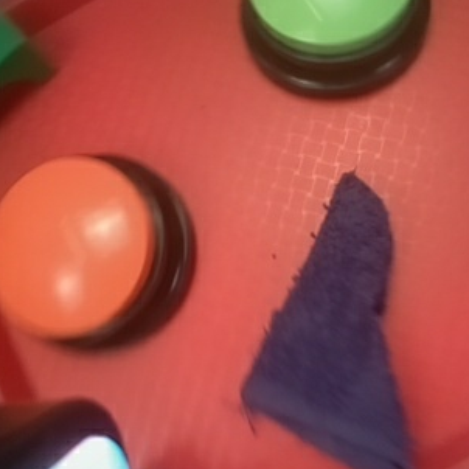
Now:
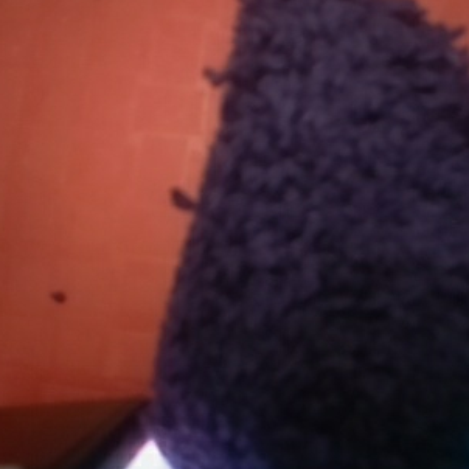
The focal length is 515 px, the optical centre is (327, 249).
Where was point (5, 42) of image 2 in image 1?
[253, 170]
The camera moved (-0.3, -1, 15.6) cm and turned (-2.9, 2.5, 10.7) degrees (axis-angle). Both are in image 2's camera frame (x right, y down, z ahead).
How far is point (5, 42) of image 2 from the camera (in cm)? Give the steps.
Match in image 1: (253, 170)
Lens distortion: too large to triangulate
Estimated depth: about 7.1 cm
